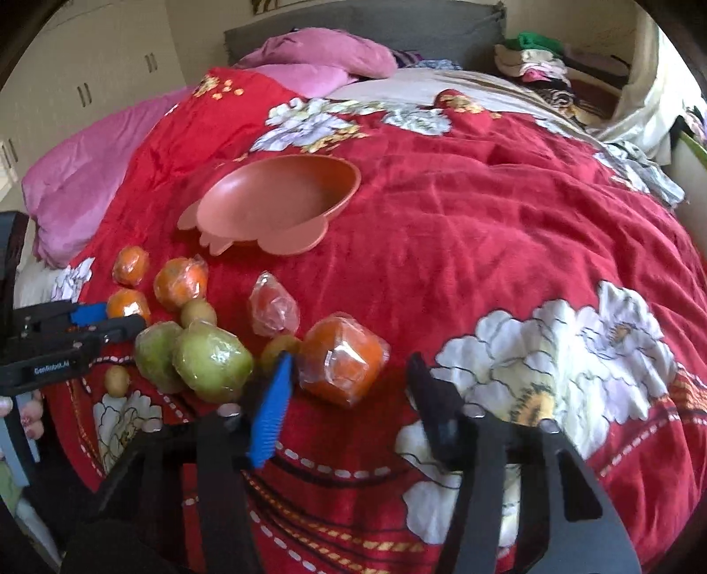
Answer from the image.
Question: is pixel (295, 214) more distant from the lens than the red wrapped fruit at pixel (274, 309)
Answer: yes

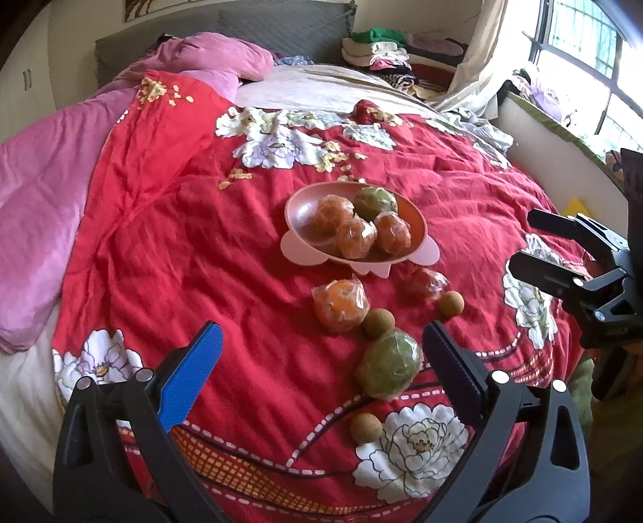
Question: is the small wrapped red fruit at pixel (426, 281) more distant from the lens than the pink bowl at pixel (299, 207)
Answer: no

